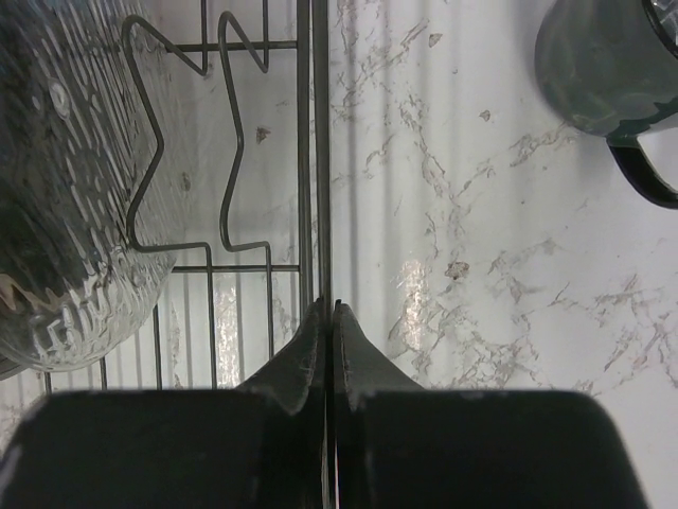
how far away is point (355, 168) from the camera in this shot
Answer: Around 221 millimeters
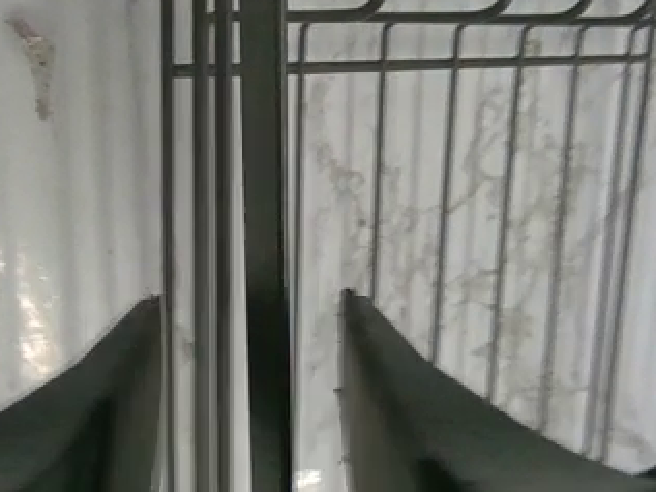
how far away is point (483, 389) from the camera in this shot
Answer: Around 341 millimeters
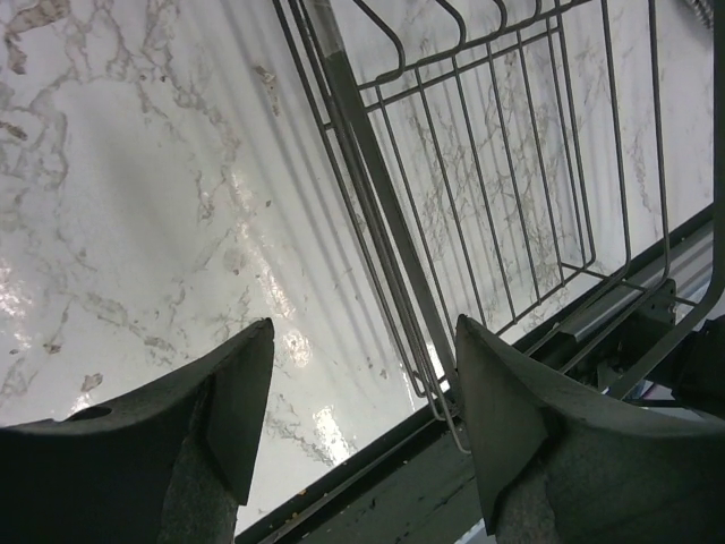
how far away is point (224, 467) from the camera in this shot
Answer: Around 99 millimeters
